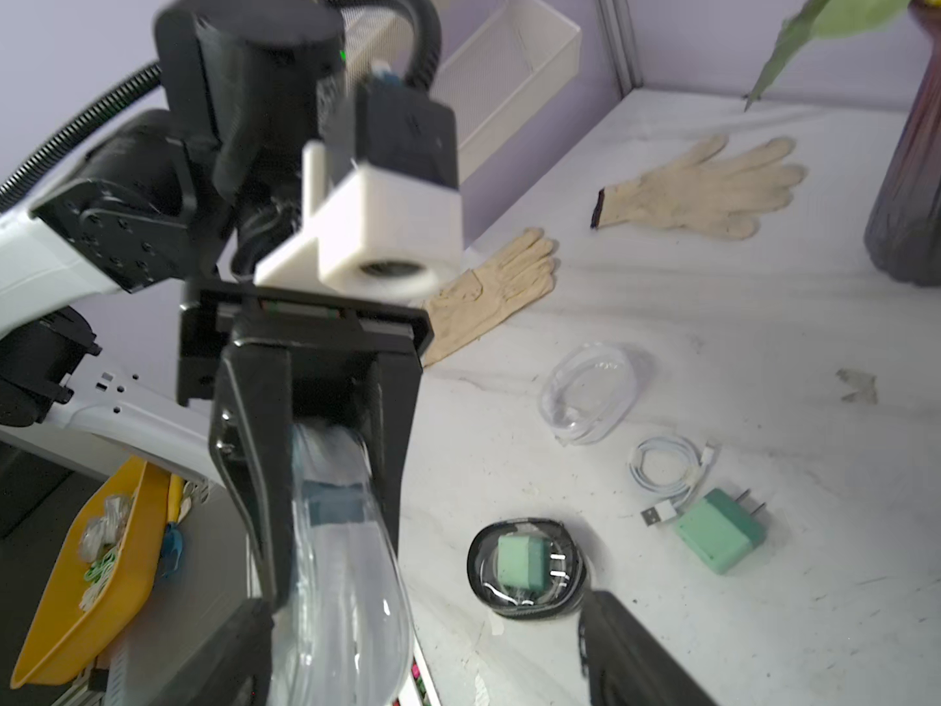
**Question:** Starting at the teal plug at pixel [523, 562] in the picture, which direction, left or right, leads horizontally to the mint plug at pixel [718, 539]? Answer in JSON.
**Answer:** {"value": "right"}

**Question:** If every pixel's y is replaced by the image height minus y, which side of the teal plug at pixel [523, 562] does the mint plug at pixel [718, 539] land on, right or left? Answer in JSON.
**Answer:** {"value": "right"}

